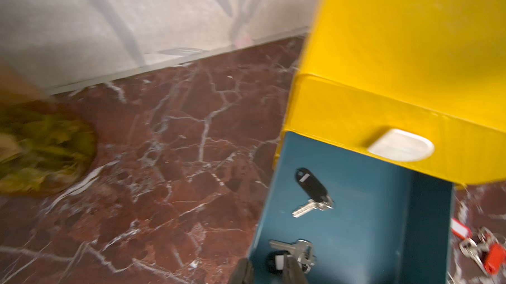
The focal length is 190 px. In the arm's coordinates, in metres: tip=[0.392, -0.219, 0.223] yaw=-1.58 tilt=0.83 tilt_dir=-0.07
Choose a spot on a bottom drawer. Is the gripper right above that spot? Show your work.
Bottom drawer: at (378, 239)
Where the gripper would land: (259, 249)
Offset right in the image ≈ 0.149 m
Offset up in the image ≈ 0.009 m
Image right, in the arm's axes = (cos(yaw), sin(yaw)) = (cos(-1.58), sin(-1.58)) = (-0.009, -1.000)
Image up, in the arm's axes = (-sin(yaw), cos(yaw)) = (1.000, -0.009)
Move = offset right · image right + offset up · image up = 0.149 · (-0.009, -1.000) + 0.009 · (1.000, -0.009) = (0.008, -0.149) m
New position = tip + move = (0.392, -0.219) + (0.008, -0.149) = (0.400, -0.368) m
Length of the move = √(0.008² + (-0.149)²) = 0.149 m
Lined up (within 0.02 m)? 0.149 ≥ 0.02, so no
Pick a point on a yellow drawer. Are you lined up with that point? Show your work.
Yellow drawer: at (421, 65)
Where the gripper would land: (259, 249)
Offset right in the image ≈ 0.107 m
Offset up in the image ≈ 0.118 m
Image right, in the arm's axes = (cos(yaw), sin(yaw)) = (cos(-1.58), sin(-1.58)) = (-0.009, -1.000)
Image up, in the arm's axes = (-sin(yaw), cos(yaw)) = (1.000, -0.009)
Move = offset right · image right + offset up · image up = 0.107 · (-0.009, -1.000) + 0.118 · (1.000, -0.009) = (0.117, -0.108) m
New position = tip + move = (0.392, -0.219) + (0.117, -0.108) = (0.509, -0.327) m
Length of the move = √(0.117² + (-0.108)²) = 0.159 m
Lined up (within 0.02 m)? 0.159 ≥ 0.02, so no
